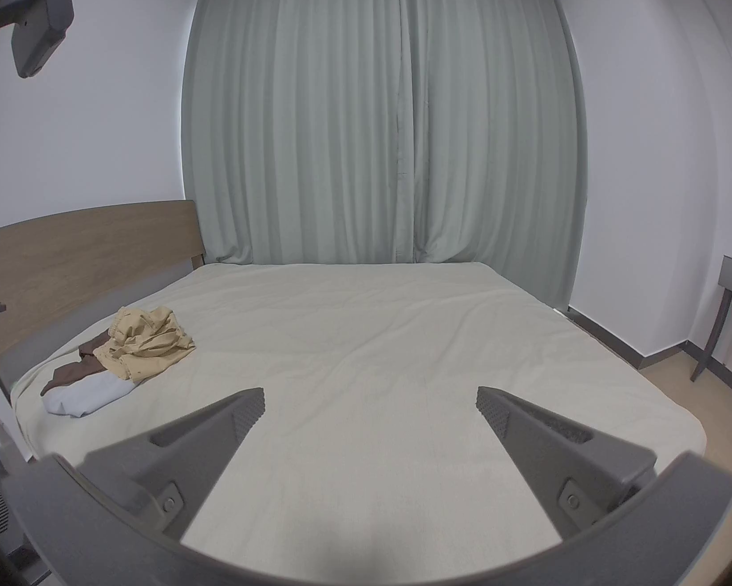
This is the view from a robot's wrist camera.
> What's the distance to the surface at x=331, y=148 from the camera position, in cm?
122.6 centimetres, roughly.
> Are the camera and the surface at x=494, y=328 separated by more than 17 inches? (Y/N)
Y
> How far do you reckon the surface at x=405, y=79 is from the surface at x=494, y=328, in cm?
I'd say 139.2 centimetres.
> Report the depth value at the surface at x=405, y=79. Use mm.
It's roughly 993 millimetres from the lens.
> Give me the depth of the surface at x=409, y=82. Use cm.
About 99.6 centimetres from the camera.
